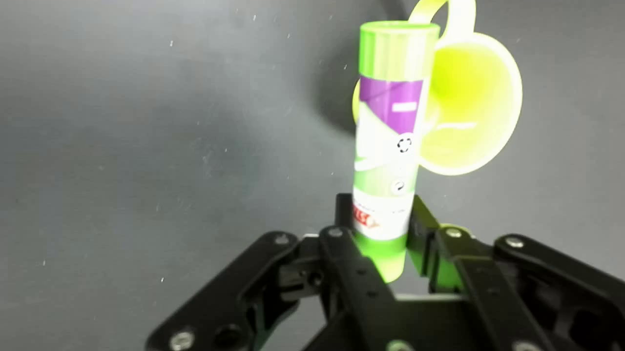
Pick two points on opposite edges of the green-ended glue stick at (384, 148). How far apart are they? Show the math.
Physical size ≈ 2.5 cm
Endpoints: (356, 144), (418, 154)
Size in pixels = sqrt((418 - 356)^2 + (154 - 144)^2) = 63 px
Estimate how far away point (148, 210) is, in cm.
29.3
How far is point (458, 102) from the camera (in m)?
0.282
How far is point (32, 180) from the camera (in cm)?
27.0
